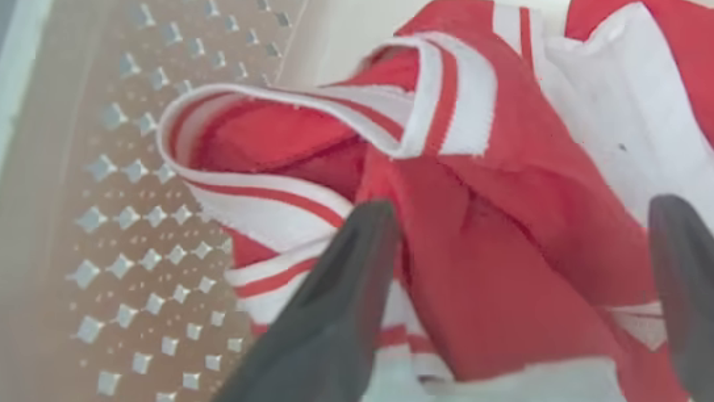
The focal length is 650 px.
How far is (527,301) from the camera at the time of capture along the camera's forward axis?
142mm

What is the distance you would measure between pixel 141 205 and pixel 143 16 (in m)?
0.049

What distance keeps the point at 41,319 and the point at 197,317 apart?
49 mm

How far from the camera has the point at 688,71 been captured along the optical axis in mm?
213

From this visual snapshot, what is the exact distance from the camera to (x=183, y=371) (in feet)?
0.633

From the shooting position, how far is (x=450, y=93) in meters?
0.148

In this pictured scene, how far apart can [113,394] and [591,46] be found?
0.595 feet

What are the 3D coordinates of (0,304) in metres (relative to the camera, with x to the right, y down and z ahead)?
(-0.069, 0.021, 0.152)

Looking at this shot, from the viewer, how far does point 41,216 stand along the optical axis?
0.536 ft

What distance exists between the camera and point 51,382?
0.524 ft

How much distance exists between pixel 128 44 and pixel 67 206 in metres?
0.044

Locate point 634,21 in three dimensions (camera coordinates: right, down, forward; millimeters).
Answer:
(99, -66, 220)

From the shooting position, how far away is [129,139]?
188 millimetres

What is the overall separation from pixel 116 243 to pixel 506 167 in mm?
101

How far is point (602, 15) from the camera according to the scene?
9.38 inches

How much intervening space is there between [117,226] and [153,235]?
12 mm

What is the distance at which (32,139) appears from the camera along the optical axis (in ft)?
0.526

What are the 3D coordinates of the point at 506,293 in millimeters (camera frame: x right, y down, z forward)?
(33, 21, 143)
